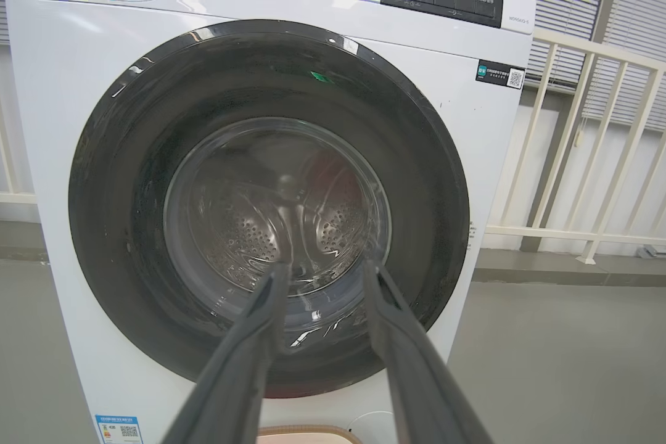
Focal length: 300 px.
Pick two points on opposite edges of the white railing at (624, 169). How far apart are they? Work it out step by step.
Actual size ≈ 78.9 cm
Endpoints: (607, 242), (652, 59)
Size in the image = sqrt((652 - 607)^2 + (242 - 59)^2) = 188 px
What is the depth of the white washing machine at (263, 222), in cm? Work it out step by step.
Actual size ≈ 57.4 cm
Endpoints: (42, 222), (485, 222)
Size in the image = 485 - 42 = 443 px
Depth = focal length * actual size / size in the image = 300 * 57.4 / 443 = 38.9 cm
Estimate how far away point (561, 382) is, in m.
0.79
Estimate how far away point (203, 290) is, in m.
0.42
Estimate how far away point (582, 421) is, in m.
0.67
